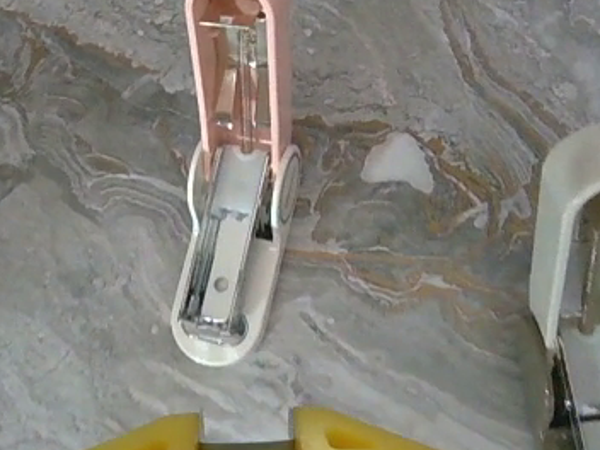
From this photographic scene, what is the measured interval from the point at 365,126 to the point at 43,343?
0.122 metres

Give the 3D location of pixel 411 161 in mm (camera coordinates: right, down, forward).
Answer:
(33, -19, 204)

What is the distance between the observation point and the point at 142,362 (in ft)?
0.655

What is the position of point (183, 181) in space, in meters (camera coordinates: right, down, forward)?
(-0.038, -0.014, 0.212)

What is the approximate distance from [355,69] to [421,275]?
0.226 feet

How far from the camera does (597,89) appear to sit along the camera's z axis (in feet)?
0.665

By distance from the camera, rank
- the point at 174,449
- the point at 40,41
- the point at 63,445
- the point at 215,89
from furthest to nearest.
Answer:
the point at 40,41 → the point at 63,445 → the point at 215,89 → the point at 174,449

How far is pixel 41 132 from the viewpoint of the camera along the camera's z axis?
222 millimetres

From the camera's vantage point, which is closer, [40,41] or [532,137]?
[532,137]

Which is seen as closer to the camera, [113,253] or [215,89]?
[215,89]

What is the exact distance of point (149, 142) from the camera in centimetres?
21.6

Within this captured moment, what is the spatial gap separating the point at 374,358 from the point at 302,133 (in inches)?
2.83

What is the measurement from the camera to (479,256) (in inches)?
7.69

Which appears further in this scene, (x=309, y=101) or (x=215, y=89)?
(x=309, y=101)

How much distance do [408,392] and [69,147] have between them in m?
0.134

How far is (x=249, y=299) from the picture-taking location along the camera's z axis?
0.626ft

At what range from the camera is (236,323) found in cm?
18.7

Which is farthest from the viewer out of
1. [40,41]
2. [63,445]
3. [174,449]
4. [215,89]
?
[40,41]

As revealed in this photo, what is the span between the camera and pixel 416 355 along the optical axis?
19.1 cm

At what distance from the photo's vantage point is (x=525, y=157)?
0.658ft

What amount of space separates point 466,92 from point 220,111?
0.255 ft

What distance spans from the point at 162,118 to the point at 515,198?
113 mm

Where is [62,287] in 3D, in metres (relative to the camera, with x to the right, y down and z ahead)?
(-0.076, 0.020, 0.208)
